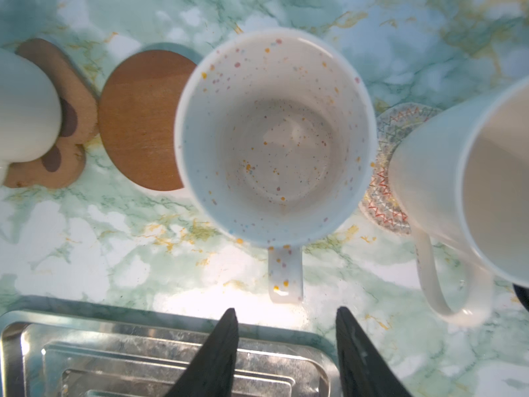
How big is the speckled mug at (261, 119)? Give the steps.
True size ≈ 8.8 cm
Opposite edges: (209, 54), (342, 221)
Apparent size = √((342 - 209)² + (221 - 54)²) = 213 px
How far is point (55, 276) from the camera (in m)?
0.224
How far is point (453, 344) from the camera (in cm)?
21.2
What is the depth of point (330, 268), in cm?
20.8
